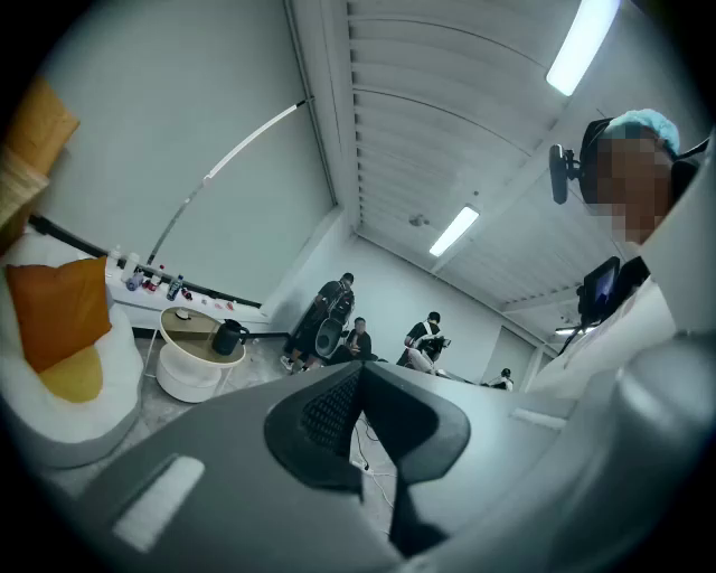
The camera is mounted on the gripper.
(1) How far apart, point to point, are the surface at (289, 159) and the surface at (262, 370) in metres? A rough figure will do. Tell me briefly.
Solution: Approximately 2.4 meters.
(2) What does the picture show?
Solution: A fisheye view past a grey gripper of a room with a white seat with cushions, a small round table, and several people in the background.
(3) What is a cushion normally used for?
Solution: Sitting or leaning on comfortably
(4) What's the as-the-crow-flies distance from the black teapot at (229, 335) to the surface at (459, 326) in metres? A rough figure will do. Tell me briefly.
Solution: About 3.7 meters, straight-line.
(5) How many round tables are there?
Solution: One
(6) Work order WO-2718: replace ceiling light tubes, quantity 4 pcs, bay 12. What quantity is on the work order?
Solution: 4 pcs
(7) Compare the depth of the surface at (289, 159) and the black teapot at (229, 335); which is closer to the camera? Answer in a sentence.
Solution: I'd say the black teapot at (229, 335).
